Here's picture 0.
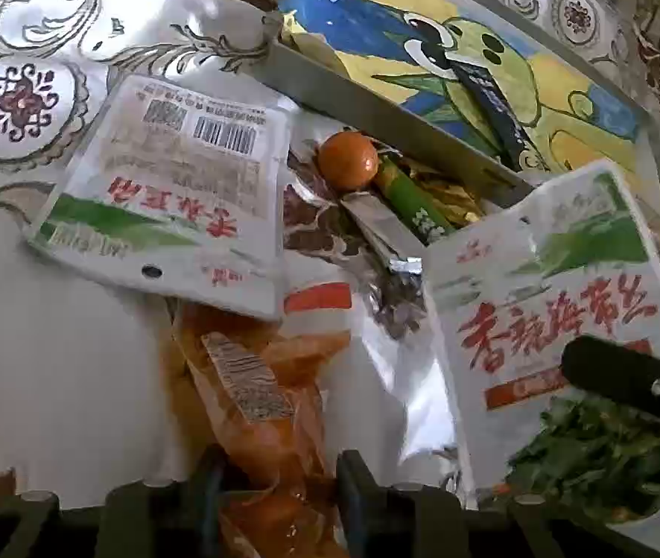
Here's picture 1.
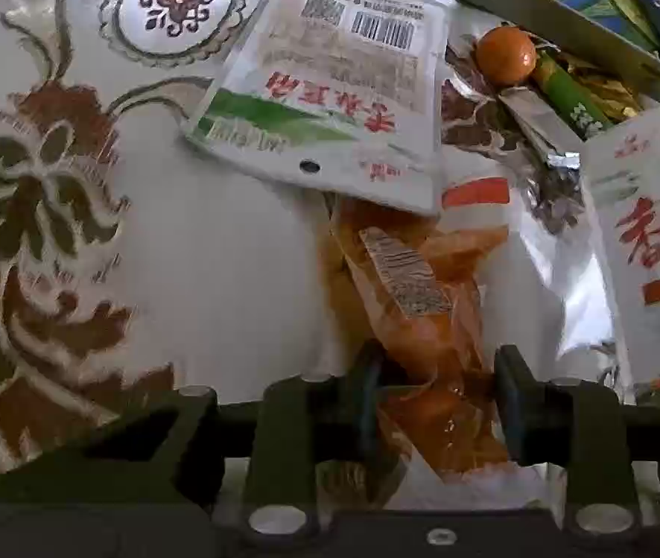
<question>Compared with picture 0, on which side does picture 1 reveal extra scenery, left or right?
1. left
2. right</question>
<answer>1</answer>
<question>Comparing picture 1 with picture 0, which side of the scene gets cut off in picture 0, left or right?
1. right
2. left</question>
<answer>2</answer>
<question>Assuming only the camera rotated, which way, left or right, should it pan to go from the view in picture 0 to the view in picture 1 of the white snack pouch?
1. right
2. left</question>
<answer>2</answer>
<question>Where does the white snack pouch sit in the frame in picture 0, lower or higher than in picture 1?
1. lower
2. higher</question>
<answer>1</answer>
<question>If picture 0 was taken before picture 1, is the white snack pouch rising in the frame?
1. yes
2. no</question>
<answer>1</answer>
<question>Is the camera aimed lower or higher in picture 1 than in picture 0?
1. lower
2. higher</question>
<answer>1</answer>
